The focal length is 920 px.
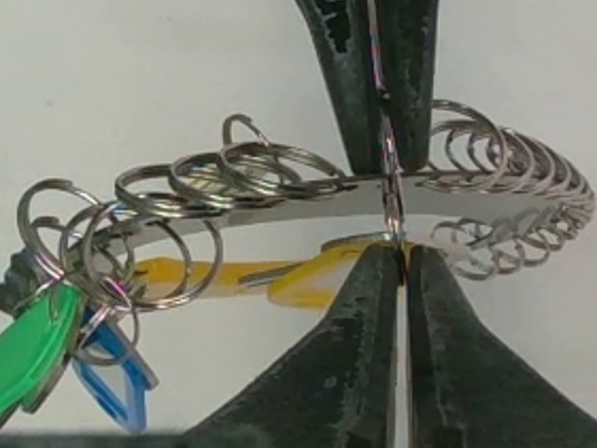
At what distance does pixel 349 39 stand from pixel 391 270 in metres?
0.04

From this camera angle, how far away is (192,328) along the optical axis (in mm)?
409

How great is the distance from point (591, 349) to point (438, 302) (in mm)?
407

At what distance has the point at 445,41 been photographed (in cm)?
50.6

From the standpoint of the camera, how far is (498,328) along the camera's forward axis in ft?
1.54

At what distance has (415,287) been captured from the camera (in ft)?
0.40

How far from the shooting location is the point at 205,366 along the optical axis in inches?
16.01

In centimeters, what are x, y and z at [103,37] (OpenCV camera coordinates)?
(-8.8, -8.6, 42.7)

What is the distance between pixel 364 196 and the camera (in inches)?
6.22

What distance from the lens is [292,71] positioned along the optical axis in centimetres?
46.1

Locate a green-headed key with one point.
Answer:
[11,370]

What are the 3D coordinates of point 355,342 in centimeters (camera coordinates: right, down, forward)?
(0.7, 1.3, 10.2)

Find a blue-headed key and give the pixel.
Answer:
(117, 385)

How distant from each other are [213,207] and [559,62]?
43.1cm

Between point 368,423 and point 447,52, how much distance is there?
0.44 metres

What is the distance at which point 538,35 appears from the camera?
535 millimetres
